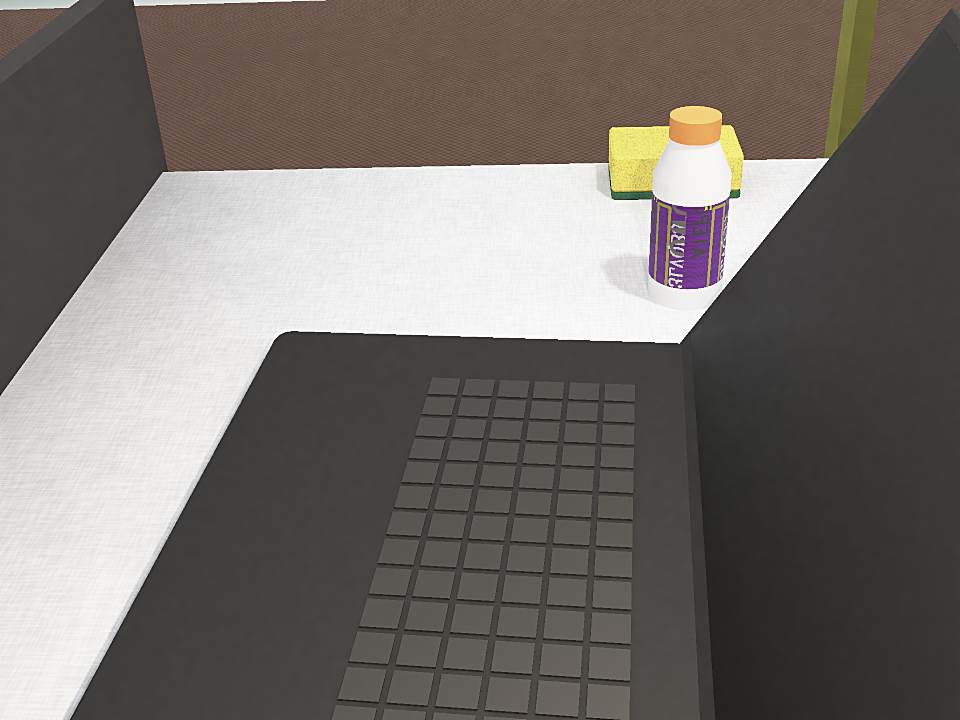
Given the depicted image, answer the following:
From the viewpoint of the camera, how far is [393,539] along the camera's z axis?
1.651ft

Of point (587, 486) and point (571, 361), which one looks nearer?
point (587, 486)

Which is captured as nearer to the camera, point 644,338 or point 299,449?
point 299,449

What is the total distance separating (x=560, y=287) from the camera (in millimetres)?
723

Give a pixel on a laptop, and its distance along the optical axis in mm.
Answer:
(604, 494), 525 mm

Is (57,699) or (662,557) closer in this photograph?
(57,699)

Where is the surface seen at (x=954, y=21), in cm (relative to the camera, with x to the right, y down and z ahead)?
(21.9, -15.6, 51.3)

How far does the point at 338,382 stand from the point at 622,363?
0.158m

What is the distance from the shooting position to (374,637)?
1.486ft

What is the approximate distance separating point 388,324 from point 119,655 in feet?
0.961

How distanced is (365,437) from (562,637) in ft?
0.556

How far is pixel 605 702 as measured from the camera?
0.420 metres

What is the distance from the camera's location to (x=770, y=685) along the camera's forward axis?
0.381 metres

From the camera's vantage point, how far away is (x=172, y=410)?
62.1 cm

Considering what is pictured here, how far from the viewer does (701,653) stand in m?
0.437

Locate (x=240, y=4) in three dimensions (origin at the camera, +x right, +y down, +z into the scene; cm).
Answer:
(-106.7, -158.4, 496.0)

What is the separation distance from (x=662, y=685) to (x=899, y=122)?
278 mm

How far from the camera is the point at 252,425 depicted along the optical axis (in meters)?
0.585
